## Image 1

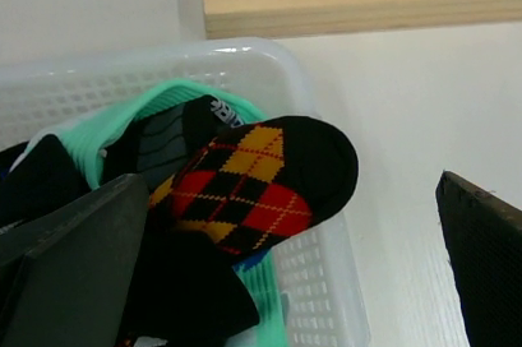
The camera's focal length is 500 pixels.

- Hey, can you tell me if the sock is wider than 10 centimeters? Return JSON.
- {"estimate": false}
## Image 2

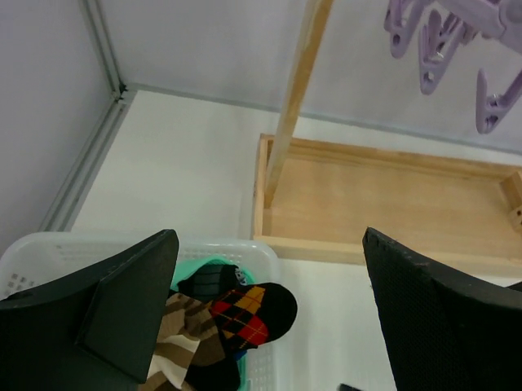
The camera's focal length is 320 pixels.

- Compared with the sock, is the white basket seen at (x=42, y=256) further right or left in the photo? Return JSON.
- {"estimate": "left"}
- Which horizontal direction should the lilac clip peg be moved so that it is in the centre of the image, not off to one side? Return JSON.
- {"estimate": "left"}
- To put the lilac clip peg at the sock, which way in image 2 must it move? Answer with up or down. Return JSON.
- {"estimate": "down"}
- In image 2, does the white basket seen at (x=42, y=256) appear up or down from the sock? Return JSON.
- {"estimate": "up"}
